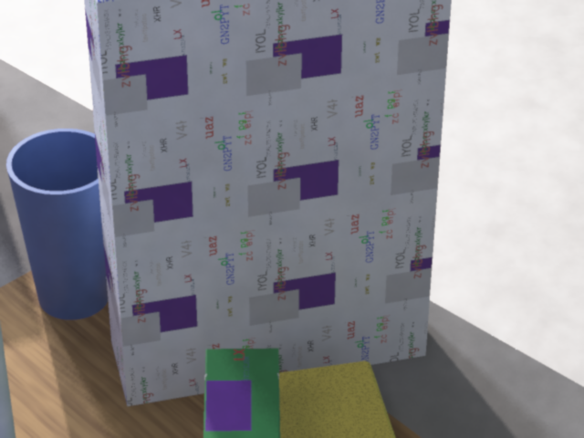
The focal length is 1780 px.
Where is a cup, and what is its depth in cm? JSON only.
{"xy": [61, 220], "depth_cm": 109.7}
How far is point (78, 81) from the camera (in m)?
2.632
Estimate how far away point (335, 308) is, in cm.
109.0
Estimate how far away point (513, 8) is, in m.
2.791
